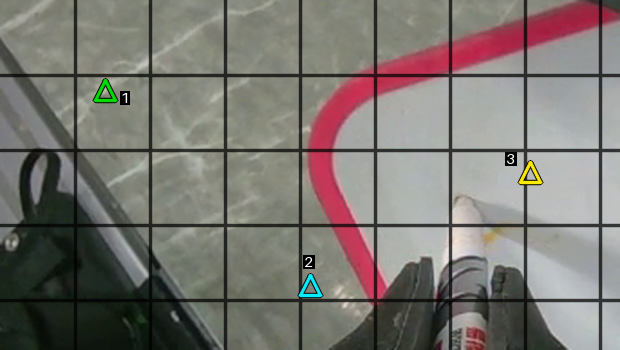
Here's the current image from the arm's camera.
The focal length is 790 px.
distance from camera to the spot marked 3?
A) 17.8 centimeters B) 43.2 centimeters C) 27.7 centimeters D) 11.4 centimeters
A
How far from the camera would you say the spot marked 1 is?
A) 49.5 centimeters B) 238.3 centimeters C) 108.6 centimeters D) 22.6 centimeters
A
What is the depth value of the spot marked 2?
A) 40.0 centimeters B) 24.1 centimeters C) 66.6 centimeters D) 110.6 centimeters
A
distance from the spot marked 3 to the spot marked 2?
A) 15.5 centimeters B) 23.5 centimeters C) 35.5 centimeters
B
